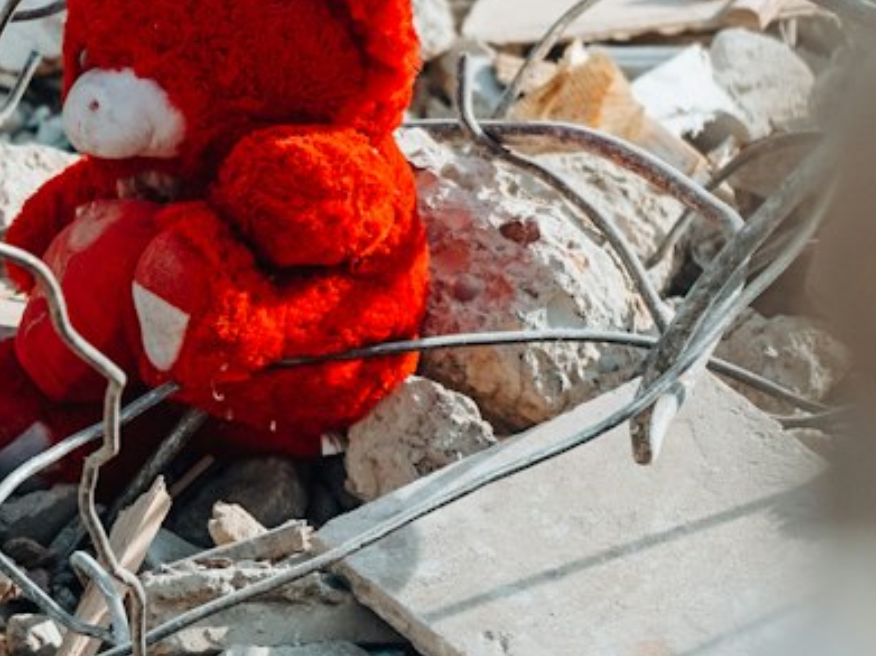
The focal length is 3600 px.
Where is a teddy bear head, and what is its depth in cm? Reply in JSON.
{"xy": [229, 36], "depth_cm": 163.4}
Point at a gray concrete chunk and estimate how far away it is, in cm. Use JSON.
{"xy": [603, 574], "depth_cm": 158.7}
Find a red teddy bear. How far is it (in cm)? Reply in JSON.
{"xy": [220, 184], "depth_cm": 161.3}
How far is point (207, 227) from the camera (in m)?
1.604
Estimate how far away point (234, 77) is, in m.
1.632
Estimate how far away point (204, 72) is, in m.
1.632
